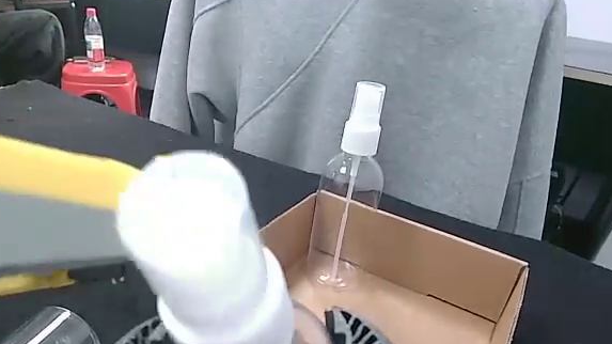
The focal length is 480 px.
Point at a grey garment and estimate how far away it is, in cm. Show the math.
Location: (360, 62)
Opposite edges: (163, 44), (558, 116)
Size in pixels = sqrt((558 - 163)^2 + (116 - 44)^2) = 402 px
Real size: about 48.9 cm
Distance = focal length * real size / size in pixels = 480 * 48.9 / 402 = 58.4 cm
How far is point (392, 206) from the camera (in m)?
0.455
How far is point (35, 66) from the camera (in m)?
1.775
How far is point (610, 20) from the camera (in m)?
1.350
